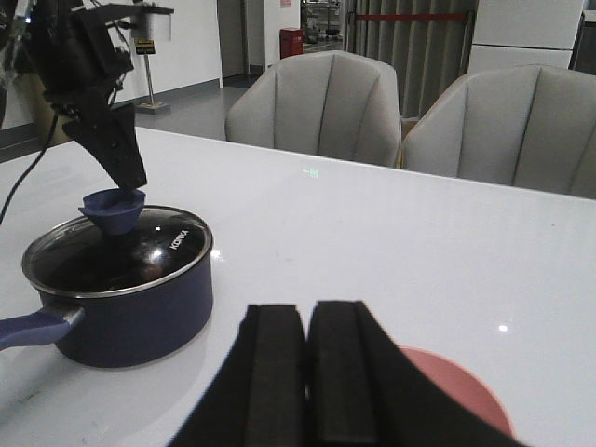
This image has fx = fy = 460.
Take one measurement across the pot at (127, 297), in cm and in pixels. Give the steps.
Real span ≈ 12.2 cm
Edge pixels: (106, 233), (106, 366)
Apparent span = 366 - 233 = 133 px
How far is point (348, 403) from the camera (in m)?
0.077
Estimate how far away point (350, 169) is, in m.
0.898
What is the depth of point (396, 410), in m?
0.069
